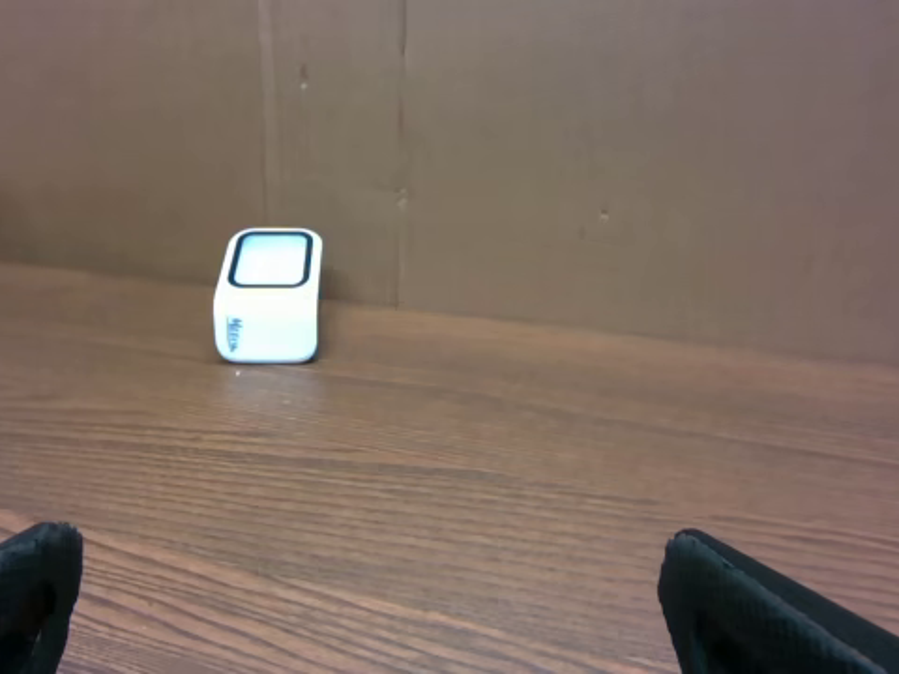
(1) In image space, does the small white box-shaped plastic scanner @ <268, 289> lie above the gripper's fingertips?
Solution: Yes.
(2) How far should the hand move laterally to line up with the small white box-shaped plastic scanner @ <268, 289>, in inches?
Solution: Left: 3.6 inches.
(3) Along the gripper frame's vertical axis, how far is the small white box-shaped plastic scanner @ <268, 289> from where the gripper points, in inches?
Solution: Down: 4.4 inches.
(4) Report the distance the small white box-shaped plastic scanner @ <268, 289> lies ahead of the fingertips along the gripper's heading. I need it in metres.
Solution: ~0.421 metres.
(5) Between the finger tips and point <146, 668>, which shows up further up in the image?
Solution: The finger tips.
